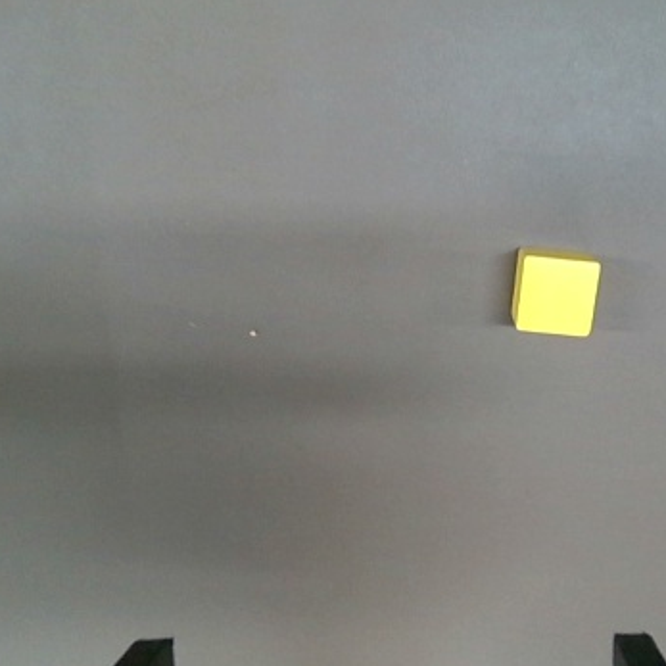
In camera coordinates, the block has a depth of 48.5 centimetres.
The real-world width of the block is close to 5.5 centimetres.
